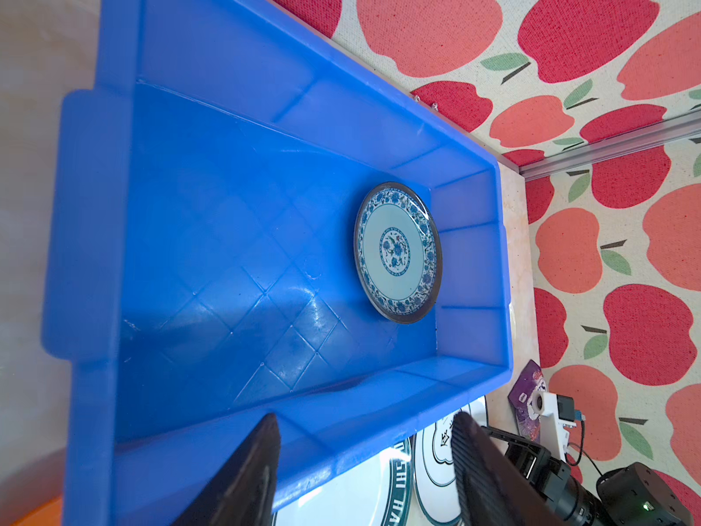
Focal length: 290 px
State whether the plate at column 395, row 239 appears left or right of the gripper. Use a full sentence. Measured against the claw, the plate at column 395, row 239 lies right.
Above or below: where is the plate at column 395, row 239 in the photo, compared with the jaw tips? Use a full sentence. The plate at column 395, row 239 appears above the jaw tips in the photo.
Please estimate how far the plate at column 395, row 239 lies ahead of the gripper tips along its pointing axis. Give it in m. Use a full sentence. Looking down the gripper's axis, the fingertips are behind the plate at column 395, row 239 by 0.252 m.
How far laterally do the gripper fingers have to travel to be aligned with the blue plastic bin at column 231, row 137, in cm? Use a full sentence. I need to move sideways to line up with the blue plastic bin at column 231, row 137, and the move is 10.2 cm left.
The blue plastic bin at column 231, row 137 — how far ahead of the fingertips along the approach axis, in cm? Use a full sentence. Projected onto the approach axis, the distance from the fingertips to the blue plastic bin at column 231, row 137 comes to 18.2 cm.
